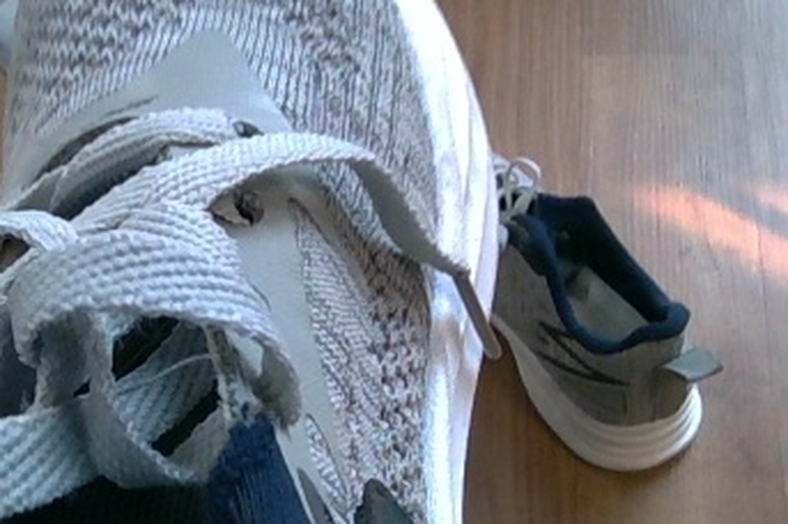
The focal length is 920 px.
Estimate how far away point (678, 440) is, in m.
0.528
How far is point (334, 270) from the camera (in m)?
0.124
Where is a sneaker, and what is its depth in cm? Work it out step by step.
Pixel: (609, 373)
Opposite edges: (518, 366), (636, 263)
Span in the image = sqrt((636 - 518)^2 + (366 - 263)^2) = 157 px
Real span: about 9.0 cm
Distance = focal length * real span / span in the image = 920 * 9.0 / 157 = 52.7 cm
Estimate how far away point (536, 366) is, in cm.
53.9
